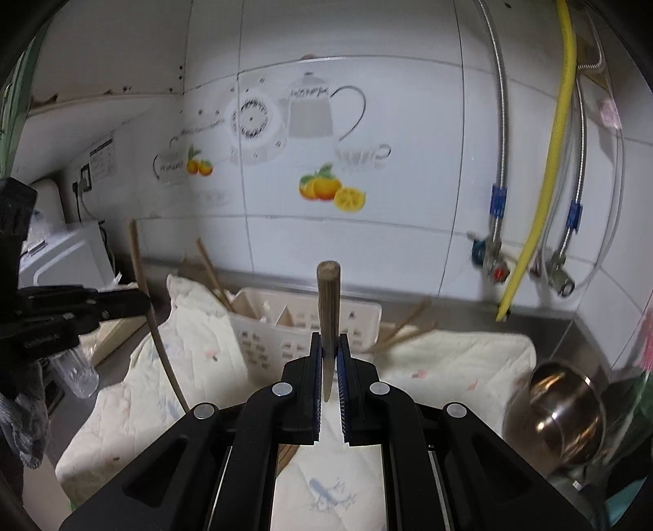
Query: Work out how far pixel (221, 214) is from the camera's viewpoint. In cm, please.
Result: 41.6cm.
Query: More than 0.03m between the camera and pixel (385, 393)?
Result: Yes.
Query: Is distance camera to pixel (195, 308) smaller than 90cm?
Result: Yes.
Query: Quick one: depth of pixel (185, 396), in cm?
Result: 33.0cm.
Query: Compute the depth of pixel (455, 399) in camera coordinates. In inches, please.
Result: 12.9in.
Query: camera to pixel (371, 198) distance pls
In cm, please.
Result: 34.0cm.
